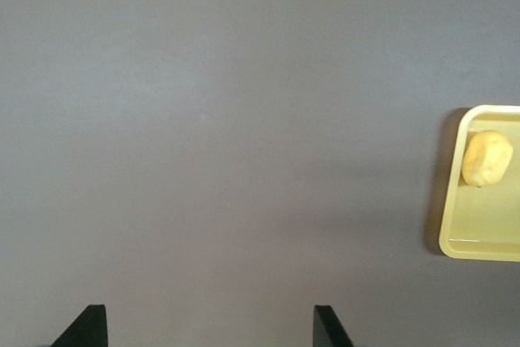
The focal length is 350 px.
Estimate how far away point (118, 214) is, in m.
0.654
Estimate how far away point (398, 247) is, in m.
0.631
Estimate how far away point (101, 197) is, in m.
0.649
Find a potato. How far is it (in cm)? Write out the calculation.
Position in the image: (486, 159)
Endpoints: (477, 186), (495, 131)
Size in pixels = √((495 − 477)² + (186 − 131)²) = 58 px
Physical size ≈ 9.2 cm
Depth = focal length × physical size / size in pixels = 350 × 9.2 / 58 = 55.5 cm
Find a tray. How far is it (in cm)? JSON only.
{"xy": [485, 228], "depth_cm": 61.9}
